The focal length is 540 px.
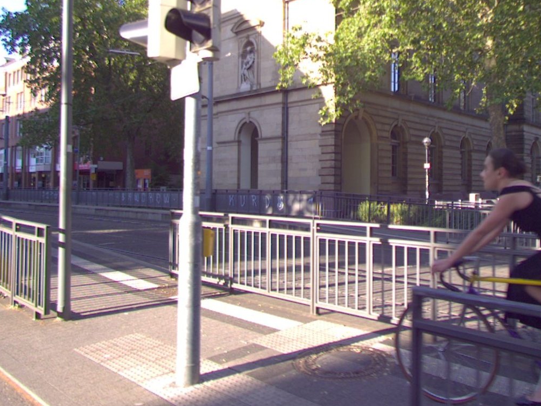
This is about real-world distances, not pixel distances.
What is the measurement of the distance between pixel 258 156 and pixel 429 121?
34.8 feet

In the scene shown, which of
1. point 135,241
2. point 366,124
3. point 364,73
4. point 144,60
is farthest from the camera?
point 144,60

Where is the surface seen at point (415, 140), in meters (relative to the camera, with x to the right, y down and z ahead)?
(8.28, -3.45, 29.96)

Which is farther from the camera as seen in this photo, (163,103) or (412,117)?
(163,103)

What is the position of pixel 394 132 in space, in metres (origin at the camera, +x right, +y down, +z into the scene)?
(6.96, -3.84, 29.47)

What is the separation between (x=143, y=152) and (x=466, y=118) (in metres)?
34.7

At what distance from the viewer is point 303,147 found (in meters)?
26.6

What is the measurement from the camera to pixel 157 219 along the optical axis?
69.6 feet

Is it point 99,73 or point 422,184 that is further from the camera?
point 99,73

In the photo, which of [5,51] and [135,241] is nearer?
[135,241]

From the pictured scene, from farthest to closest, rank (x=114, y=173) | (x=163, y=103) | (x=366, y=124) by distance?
(x=114, y=173) > (x=163, y=103) > (x=366, y=124)

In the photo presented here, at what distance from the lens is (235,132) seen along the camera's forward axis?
3032 cm

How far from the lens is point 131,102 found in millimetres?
37280

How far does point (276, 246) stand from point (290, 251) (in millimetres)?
986

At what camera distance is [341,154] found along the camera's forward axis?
2536 centimetres

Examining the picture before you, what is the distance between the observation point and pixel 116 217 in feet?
78.4

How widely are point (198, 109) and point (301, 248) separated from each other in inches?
917

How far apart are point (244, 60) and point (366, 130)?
7.82 meters

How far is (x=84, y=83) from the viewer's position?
41.1m

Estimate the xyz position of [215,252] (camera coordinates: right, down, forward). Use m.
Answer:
(-1.08, 0.96, 11.00)

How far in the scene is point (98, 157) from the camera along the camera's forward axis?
54085mm

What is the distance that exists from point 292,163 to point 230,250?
53.2 ft

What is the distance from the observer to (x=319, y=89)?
25.8m
